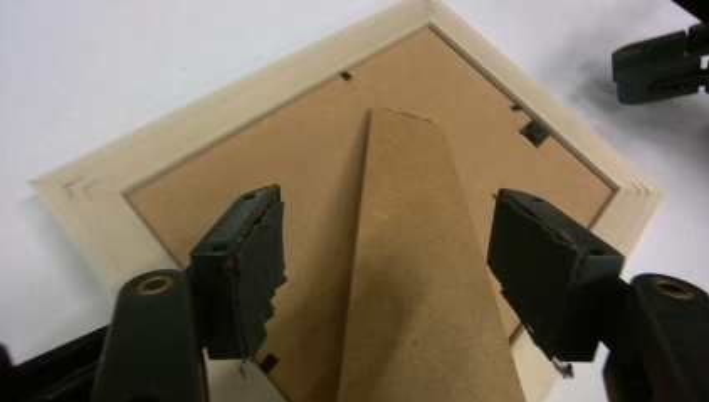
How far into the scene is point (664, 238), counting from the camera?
226 millimeters
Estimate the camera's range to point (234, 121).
173 millimeters
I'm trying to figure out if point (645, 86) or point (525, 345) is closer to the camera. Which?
Point (525, 345)
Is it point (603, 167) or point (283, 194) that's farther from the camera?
Point (603, 167)
